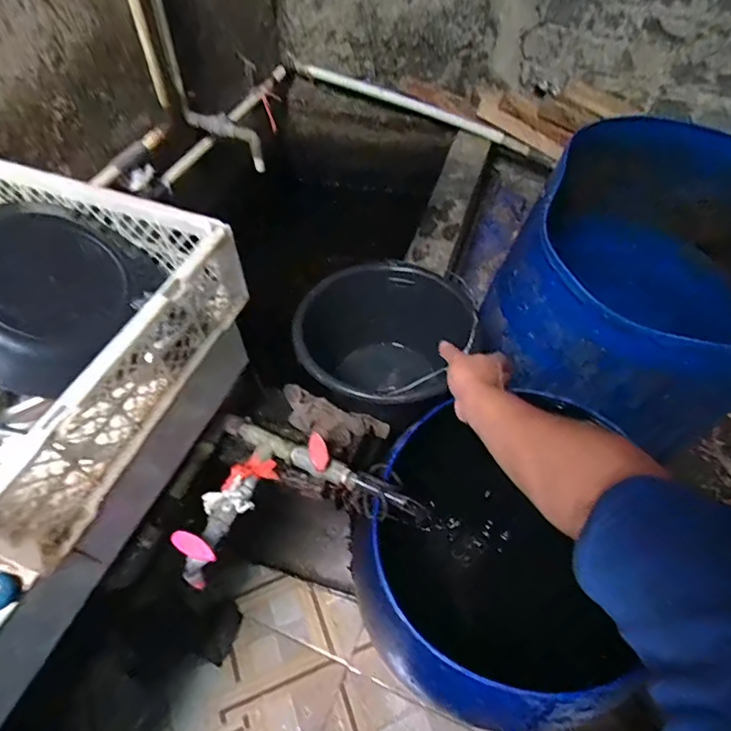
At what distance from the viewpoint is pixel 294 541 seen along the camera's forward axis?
1.354m

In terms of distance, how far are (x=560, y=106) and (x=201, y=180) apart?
118.1 centimetres

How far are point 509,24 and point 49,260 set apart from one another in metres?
1.288

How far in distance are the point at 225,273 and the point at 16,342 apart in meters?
0.241

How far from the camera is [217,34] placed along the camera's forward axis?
1.187 metres

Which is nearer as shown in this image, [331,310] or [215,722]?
[331,310]

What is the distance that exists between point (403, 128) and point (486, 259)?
0.492 meters

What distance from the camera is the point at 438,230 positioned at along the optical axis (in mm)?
1211

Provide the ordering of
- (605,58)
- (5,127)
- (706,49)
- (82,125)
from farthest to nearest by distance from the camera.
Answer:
1. (605,58)
2. (706,49)
3. (82,125)
4. (5,127)

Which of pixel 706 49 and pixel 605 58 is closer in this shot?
pixel 706 49

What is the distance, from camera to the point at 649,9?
3.717 feet

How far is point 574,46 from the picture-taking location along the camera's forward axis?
4.119 feet

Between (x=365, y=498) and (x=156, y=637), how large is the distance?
87.0cm

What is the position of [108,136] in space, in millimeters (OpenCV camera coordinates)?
(-517, -461, 985)

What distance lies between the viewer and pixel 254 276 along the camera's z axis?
192.9cm

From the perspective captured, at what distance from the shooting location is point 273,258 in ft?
6.123

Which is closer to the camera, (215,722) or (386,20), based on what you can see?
(215,722)

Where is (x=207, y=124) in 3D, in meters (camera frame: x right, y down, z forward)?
(-0.362, -0.553, 1.123)

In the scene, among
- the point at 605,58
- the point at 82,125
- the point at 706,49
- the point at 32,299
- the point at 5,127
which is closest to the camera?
the point at 32,299

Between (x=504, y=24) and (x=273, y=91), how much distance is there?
0.652 metres

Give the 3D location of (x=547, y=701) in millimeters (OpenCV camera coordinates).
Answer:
(207, 381, 555)

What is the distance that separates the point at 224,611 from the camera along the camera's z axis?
1.277 meters

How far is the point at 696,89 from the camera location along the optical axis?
1174 millimetres
